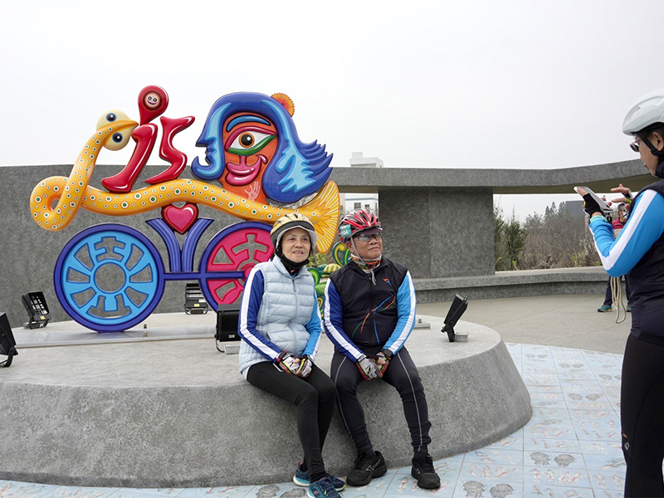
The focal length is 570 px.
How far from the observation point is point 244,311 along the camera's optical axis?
133 inches

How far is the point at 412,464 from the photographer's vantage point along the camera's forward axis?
3502 mm

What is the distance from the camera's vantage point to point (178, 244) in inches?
233

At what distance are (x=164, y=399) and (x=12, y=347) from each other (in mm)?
1508

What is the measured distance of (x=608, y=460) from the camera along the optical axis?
358 centimetres

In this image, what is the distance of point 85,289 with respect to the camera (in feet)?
18.6

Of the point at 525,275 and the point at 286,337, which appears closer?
the point at 286,337

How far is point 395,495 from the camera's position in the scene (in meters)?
3.14

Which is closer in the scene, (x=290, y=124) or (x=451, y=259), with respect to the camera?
(x=290, y=124)

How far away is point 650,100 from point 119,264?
4791 mm

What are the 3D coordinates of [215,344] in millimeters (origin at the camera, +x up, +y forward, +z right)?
(-894, 5332, -1097)

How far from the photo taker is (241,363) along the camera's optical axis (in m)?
3.49

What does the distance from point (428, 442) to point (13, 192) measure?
9.83 meters

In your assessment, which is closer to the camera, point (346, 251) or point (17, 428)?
point (17, 428)

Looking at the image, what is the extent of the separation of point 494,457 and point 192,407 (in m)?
1.94

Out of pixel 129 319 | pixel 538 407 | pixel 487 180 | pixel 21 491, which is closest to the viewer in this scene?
pixel 21 491

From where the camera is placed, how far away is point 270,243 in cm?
588

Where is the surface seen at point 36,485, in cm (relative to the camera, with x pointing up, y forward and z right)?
(-137, 329, -172)

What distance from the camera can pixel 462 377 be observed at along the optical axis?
3.98 m

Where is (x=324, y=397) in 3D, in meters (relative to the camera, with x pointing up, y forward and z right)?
(-0.85, 3.22, -0.04)

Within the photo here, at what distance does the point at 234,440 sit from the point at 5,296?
895 centimetres

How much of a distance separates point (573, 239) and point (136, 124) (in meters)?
18.8

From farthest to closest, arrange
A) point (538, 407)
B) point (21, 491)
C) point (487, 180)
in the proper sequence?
1. point (487, 180)
2. point (538, 407)
3. point (21, 491)
